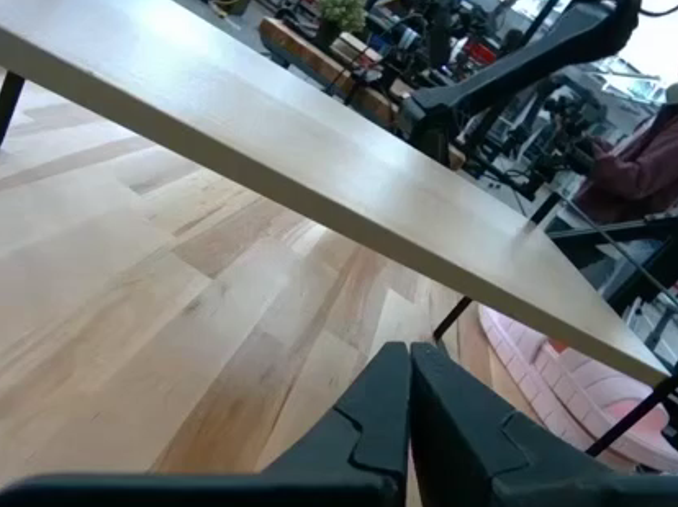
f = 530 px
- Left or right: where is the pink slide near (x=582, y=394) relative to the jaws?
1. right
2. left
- 1
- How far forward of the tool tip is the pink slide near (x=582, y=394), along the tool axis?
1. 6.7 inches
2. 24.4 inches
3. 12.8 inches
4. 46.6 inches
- 3
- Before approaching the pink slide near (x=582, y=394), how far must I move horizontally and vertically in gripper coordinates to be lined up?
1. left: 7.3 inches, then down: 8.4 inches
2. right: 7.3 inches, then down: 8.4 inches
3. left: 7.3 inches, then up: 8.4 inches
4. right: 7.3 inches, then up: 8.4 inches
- 2
